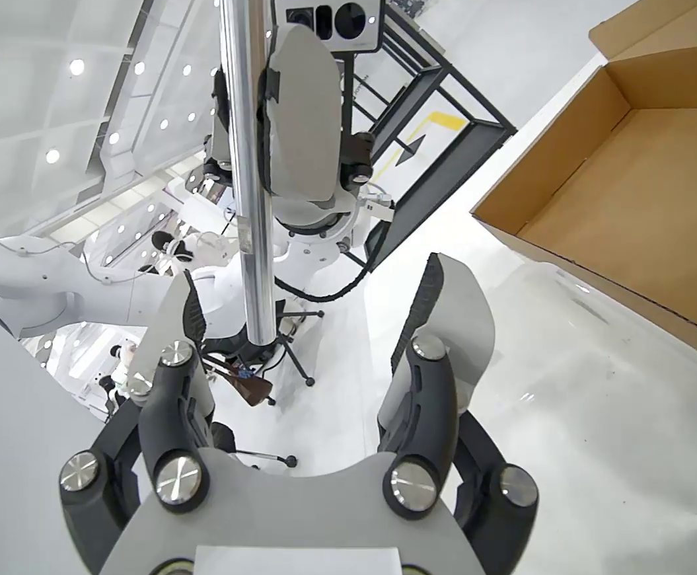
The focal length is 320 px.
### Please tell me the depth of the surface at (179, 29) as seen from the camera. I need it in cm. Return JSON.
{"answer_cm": 391.0}

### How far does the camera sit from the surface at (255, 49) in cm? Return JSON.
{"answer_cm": 9.1}

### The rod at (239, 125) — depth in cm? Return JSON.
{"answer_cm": 10.0}

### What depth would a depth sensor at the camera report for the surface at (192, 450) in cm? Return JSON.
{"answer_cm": 6.3}

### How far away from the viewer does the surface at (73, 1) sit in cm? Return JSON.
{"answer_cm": 262.6}

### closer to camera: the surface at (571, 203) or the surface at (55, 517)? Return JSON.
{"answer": "surface at (55, 517)"}

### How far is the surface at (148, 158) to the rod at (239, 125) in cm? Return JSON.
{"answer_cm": 615.7}

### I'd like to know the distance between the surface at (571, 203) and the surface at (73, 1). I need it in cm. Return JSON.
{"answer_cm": 470.7}

